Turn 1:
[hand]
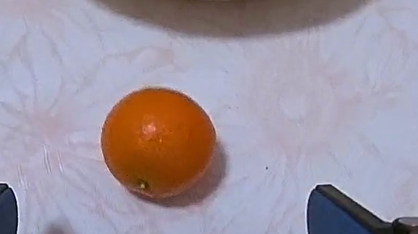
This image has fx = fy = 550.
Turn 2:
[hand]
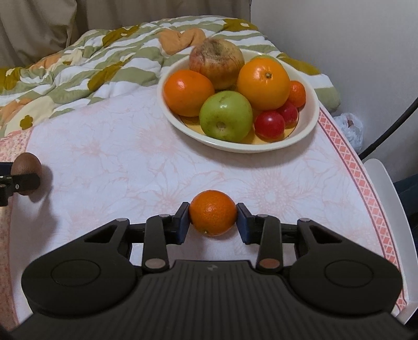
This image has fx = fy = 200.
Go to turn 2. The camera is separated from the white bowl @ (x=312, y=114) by 8 in.
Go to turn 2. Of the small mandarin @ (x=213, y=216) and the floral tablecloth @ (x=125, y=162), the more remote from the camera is the floral tablecloth.
